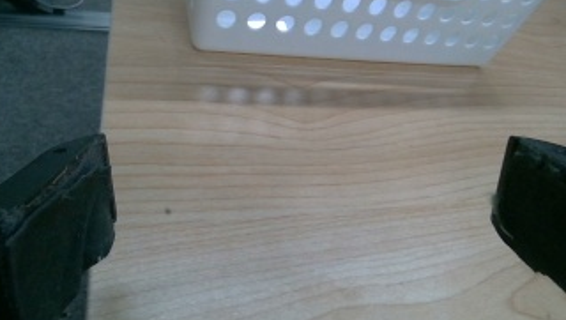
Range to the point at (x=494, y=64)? I'd estimate 26.5 centimetres.
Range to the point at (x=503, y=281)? I'd estimate 15.4 centimetres.
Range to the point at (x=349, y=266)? I'd estimate 14.0 centimetres.
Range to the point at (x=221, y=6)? I'd estimate 17.1 centimetres.
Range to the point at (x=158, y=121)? I'd estimate 15.7 centimetres.
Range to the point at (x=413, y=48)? I'd estimate 22.4 centimetres.
